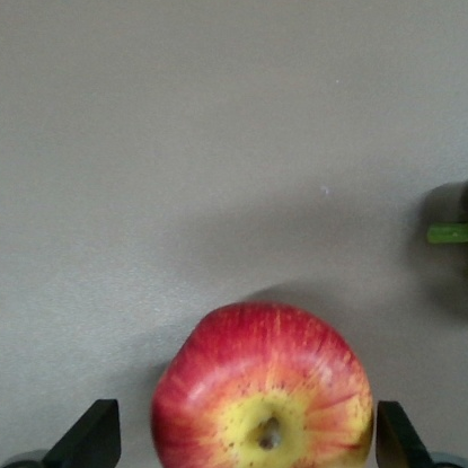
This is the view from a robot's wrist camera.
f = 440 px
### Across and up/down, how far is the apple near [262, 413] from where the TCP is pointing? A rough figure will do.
Right: 1 cm, then up: 2 cm.

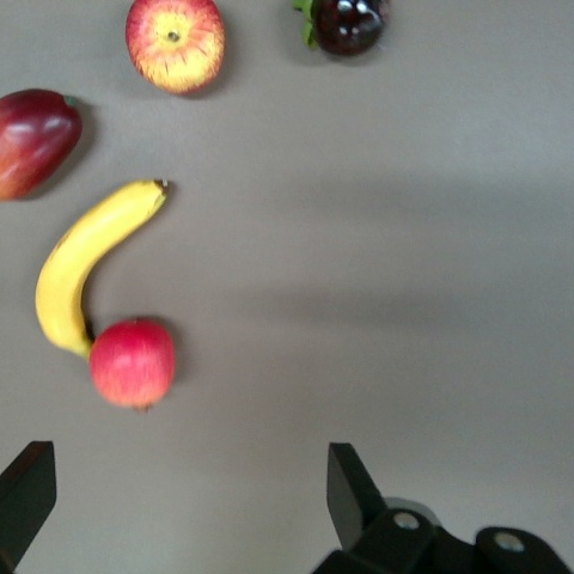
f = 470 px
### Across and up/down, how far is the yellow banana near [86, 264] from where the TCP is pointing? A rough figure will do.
Left: 11 cm, then up: 6 cm.

